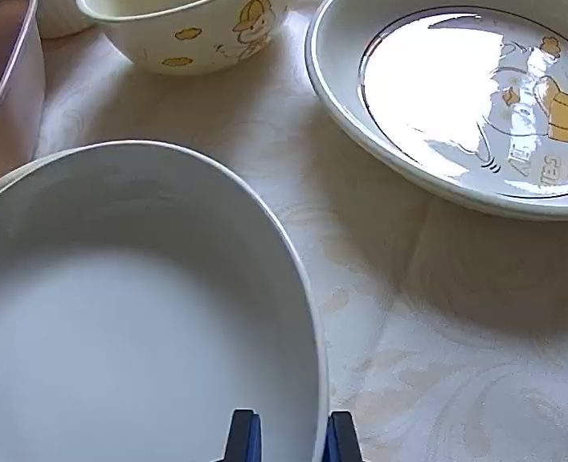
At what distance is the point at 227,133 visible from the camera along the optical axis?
22.6 centimetres

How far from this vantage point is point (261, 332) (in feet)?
0.49

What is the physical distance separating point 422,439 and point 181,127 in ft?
0.57

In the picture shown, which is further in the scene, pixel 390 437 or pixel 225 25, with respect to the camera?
pixel 225 25

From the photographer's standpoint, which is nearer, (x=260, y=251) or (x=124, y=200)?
(x=260, y=251)

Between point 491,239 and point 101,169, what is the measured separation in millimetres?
153

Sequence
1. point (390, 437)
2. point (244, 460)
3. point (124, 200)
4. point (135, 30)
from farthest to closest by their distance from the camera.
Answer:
point (135, 30), point (124, 200), point (390, 437), point (244, 460)

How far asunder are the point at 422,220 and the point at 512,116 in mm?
75

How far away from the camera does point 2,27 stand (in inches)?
9.71

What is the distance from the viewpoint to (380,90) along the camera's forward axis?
22.5 centimetres

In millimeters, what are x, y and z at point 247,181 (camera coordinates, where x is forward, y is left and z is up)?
(209, 15, 21)

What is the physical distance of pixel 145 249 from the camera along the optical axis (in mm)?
179

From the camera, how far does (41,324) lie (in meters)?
0.18

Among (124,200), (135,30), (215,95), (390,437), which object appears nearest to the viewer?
(390,437)

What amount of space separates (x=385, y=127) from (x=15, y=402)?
0.19 m

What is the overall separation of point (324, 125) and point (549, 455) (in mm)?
164

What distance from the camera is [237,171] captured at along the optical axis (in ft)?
0.70

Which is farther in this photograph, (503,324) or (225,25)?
(225,25)

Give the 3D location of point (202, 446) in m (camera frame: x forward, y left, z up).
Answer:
(0.142, 0.026, -0.067)

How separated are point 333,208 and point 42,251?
11.9 centimetres

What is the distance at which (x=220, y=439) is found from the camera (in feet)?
0.46

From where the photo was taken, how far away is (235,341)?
0.15 meters

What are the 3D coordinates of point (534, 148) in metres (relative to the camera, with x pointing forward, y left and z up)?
(0.200, -0.111, 0.040)
